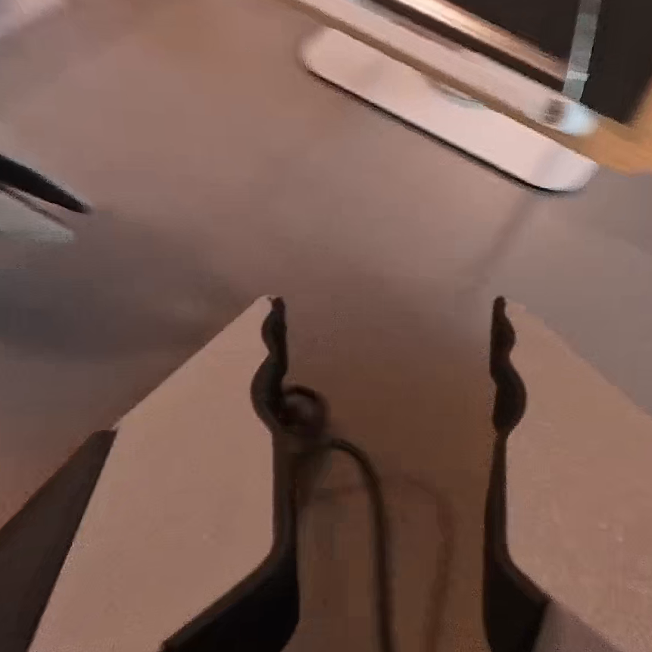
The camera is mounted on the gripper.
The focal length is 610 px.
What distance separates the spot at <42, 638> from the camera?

6.6 centimetres

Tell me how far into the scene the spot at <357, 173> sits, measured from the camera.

40.2 centimetres

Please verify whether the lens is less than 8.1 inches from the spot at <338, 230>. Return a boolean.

false

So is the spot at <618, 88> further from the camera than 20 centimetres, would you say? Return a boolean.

true

